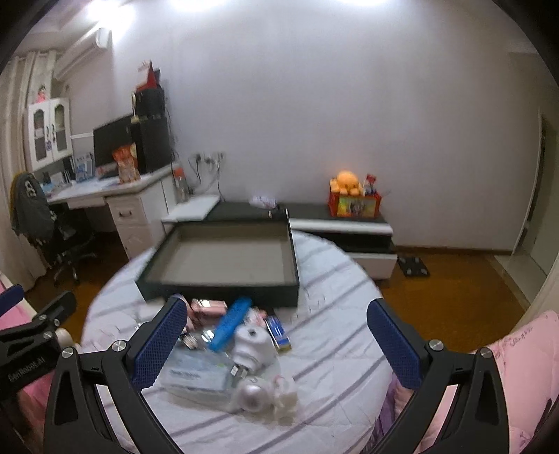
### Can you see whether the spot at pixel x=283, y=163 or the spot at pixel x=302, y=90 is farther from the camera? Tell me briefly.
The spot at pixel x=283, y=163, I'd say.

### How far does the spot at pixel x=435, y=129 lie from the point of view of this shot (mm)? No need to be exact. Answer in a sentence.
I'd say 1118 mm.

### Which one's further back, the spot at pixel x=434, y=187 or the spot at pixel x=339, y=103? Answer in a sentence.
My answer is the spot at pixel x=434, y=187.

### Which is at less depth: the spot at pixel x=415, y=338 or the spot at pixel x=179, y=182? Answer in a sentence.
The spot at pixel x=415, y=338 is nearer.

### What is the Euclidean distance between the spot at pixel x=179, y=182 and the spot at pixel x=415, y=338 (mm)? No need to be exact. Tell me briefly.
roughly 1568 mm

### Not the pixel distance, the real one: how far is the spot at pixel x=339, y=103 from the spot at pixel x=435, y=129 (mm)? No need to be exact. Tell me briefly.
About 781 mm.

